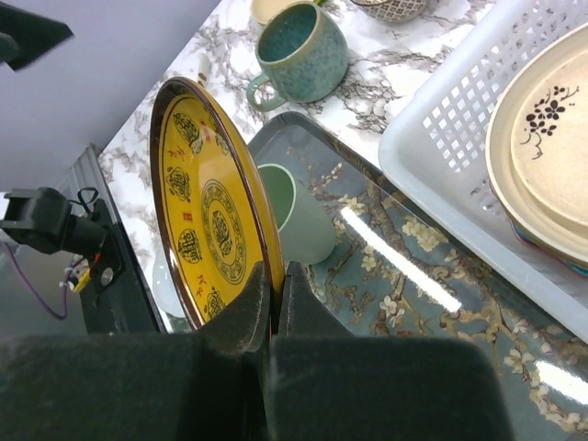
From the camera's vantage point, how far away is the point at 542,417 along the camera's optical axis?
0.251 m

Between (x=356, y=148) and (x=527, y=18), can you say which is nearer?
(x=527, y=18)

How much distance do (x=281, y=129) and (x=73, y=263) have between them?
0.479 metres

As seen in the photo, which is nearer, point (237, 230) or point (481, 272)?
point (237, 230)

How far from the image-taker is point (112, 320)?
549 mm

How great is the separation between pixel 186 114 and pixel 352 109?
304mm

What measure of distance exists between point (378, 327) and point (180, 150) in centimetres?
23.4

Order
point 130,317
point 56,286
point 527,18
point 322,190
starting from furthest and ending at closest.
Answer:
point 56,286 → point 130,317 → point 322,190 → point 527,18

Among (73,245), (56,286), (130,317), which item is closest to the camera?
(130,317)

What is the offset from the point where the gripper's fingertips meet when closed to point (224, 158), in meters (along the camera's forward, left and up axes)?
(0.017, 0.027, 0.049)

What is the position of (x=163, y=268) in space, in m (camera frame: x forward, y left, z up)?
(0.494, 0.183, -0.063)

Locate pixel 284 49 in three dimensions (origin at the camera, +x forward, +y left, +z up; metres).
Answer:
(0.472, 0.016, 0.228)

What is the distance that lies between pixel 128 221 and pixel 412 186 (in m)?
0.524

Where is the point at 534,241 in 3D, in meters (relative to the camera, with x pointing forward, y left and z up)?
(0.243, -0.162, -0.013)

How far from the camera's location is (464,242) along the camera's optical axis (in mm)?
225

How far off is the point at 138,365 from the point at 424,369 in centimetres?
2.6

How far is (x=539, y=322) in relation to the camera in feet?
0.887

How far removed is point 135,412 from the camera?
0.030 metres

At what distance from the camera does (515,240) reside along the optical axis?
0.283 meters

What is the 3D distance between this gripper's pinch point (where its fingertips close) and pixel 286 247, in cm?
16.5

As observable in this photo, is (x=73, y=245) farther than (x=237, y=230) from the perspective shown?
Yes

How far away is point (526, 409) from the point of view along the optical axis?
0.842 ft

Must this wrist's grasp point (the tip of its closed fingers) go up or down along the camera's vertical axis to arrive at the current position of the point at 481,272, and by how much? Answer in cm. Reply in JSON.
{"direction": "down", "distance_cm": 2.2}

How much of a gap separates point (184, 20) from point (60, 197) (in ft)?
1.449

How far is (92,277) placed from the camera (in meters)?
0.613

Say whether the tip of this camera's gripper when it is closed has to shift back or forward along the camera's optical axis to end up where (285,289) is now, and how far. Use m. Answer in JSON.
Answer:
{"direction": "back", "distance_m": 0.039}

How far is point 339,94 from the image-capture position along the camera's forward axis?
463 millimetres
